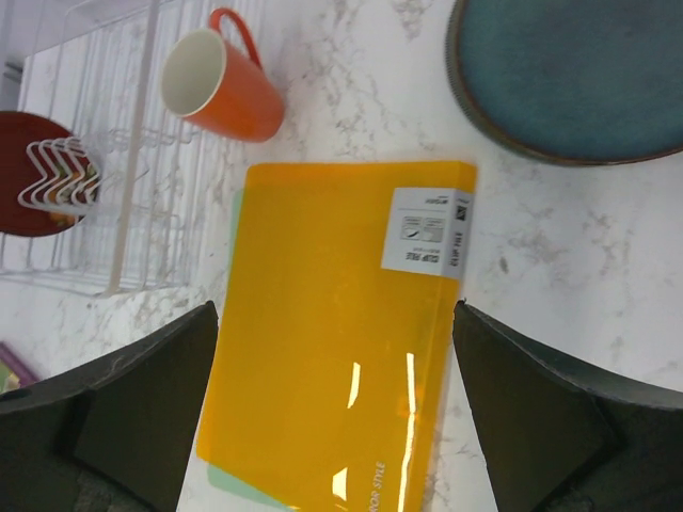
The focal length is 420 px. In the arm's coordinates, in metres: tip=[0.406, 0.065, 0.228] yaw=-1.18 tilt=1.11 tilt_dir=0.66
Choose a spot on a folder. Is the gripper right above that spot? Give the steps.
Folder: at (320, 352)
Where the gripper would land: (460, 324)
Offset right in the image: about -0.123 m
Offset up in the image: about -0.023 m
Image right, in the arm's axes = (cos(yaw), sin(yaw)) = (cos(-1.18), sin(-1.18)) = (0.381, -0.925)
Image up, in the arm's axes = (-sin(yaw), cos(yaw)) = (0.925, 0.381)
Move = offset right * image right + offset up * image up = -0.123 * (0.381, -0.925) + (-0.023) * (0.925, 0.381) = (-0.068, 0.105) m
Target = tip + move = (0.406, 0.065) + (-0.068, 0.105) = (0.338, 0.170) m
Distance to move = sqrt((-0.068)^2 + 0.105^2) = 0.125 m
Lined up (within 0.02 m)? 0.125 >= 0.02, so no
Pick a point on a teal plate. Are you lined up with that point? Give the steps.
Teal plate: at (576, 75)
Where the gripper would land: (460, 324)
Offset right in the image: about 0.098 m
Offset up in the image: about 0.176 m
Image right, in the arm's axes = (cos(yaw), sin(yaw)) = (cos(-1.18), sin(-1.18)) = (0.381, -0.925)
Image up, in the arm's axes = (-sin(yaw), cos(yaw)) = (0.925, 0.381)
Move = offset right * image right + offset up * image up = 0.098 * (0.381, -0.925) + 0.176 * (0.925, 0.381) = (0.200, -0.024) m
Target = tip + move = (0.406, 0.065) + (0.200, -0.024) = (0.606, 0.041) m
Distance to move = sqrt(0.200^2 + (-0.024)^2) = 0.201 m
Lined up (within 0.02 m)? 0.201 >= 0.02, so no
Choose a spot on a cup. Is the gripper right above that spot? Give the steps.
Cup: at (219, 85)
Where the gripper would land: (460, 324)
Offset right in the image: about -0.166 m
Offset up in the image: about 0.199 m
Image right, in the arm's axes = (cos(yaw), sin(yaw)) = (cos(-1.18), sin(-1.18)) = (0.381, -0.925)
Image up, in the arm's axes = (-sin(yaw), cos(yaw)) = (0.925, 0.381)
Move = offset right * image right + offset up * image up = -0.166 * (0.381, -0.925) + 0.199 * (0.925, 0.381) = (0.121, 0.229) m
Target = tip + move = (0.406, 0.065) + (0.121, 0.229) = (0.527, 0.294) m
Distance to move = sqrt(0.121^2 + 0.229^2) = 0.259 m
Lined up (within 0.02 m)? 0.259 >= 0.02, so no
